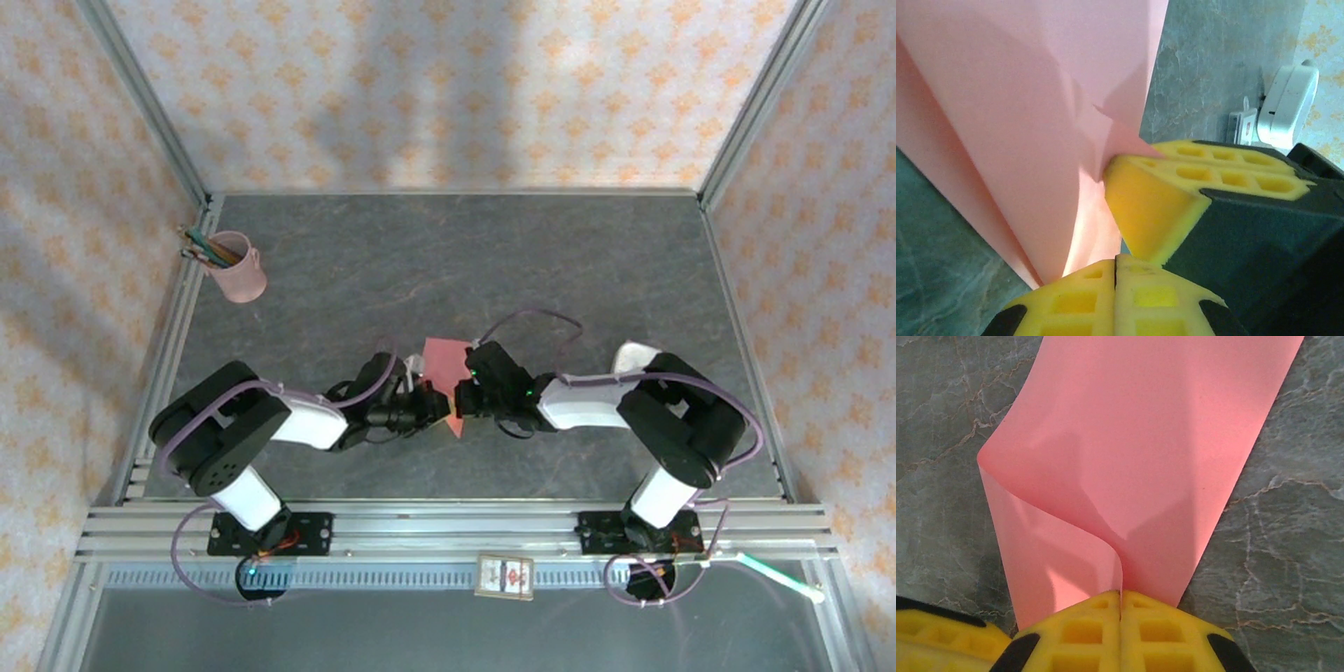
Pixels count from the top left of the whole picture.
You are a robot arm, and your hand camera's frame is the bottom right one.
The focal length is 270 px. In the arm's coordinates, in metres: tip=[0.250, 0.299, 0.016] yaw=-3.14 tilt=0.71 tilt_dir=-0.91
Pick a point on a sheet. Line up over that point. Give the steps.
Sheet: pixel (1140, 440)
Spot straight below the gripper: (1124, 604)
Error right in the picture ≈ 0.008 m
Error up in the picture ≈ 0.056 m
Picture right, in the arm's axes = (cos(yaw), sin(yaw)) = (cos(-3.14), sin(-3.14)) = (-1.000, -0.002)
Picture up, in the arm's axes = (-sin(yaw), cos(yaw)) = (0.002, -1.000)
Move = error right × picture right + error up × picture up = 0.008 × (-1.000, -0.002) + 0.056 × (0.002, -1.000) = (-0.008, -0.056) m
Goal = tip + move = (0.250, 0.299) + (-0.008, -0.056) = (0.242, 0.243) m
Distance to move = √((-0.008)² + (-0.056)²) = 0.057 m
Lined up before moving (within 0.02 m)? 0.057 ≥ 0.02, so no
